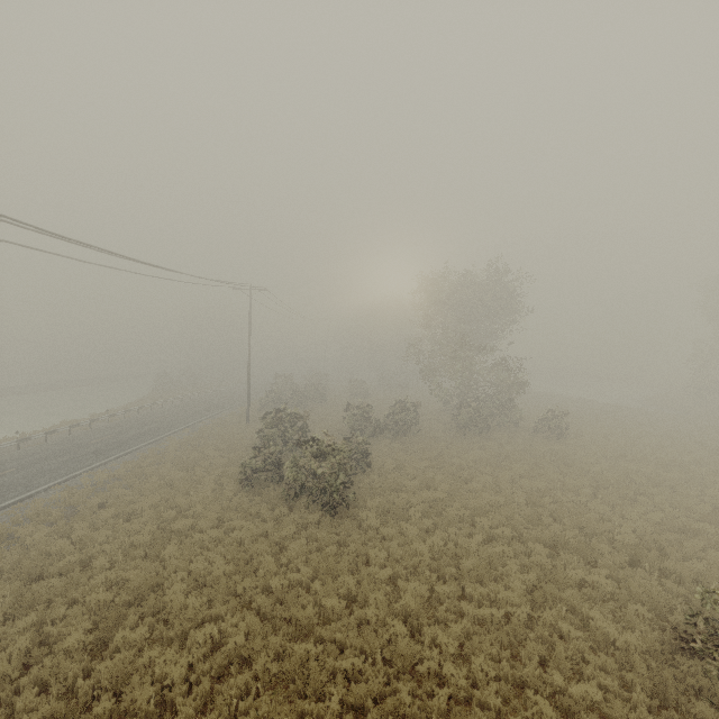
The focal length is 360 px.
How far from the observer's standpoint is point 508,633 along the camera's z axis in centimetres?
893

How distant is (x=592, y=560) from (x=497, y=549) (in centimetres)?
296

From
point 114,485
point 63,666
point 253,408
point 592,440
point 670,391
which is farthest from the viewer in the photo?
point 670,391

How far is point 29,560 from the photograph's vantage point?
11453mm

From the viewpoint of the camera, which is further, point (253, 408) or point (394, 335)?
point (394, 335)

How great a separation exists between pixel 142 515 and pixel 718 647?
59.7ft

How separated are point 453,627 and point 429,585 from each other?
1.57 m

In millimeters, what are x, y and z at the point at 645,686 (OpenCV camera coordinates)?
(5900, 6757, 7418)

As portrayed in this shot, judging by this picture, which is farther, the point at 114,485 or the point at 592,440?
the point at 592,440

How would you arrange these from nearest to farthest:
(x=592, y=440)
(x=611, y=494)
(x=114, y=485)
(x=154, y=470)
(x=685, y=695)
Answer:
(x=685, y=695), (x=611, y=494), (x=114, y=485), (x=154, y=470), (x=592, y=440)

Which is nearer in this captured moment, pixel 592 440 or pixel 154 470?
pixel 154 470

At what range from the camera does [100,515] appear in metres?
14.4

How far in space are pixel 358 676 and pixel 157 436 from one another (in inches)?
980

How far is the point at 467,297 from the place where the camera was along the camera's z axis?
30.3 m

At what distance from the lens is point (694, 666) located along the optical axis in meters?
7.57

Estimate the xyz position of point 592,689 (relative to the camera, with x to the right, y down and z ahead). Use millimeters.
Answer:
(4714, 6668, 7270)

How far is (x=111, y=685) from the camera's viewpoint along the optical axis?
750 centimetres

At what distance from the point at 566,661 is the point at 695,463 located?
19.8 m
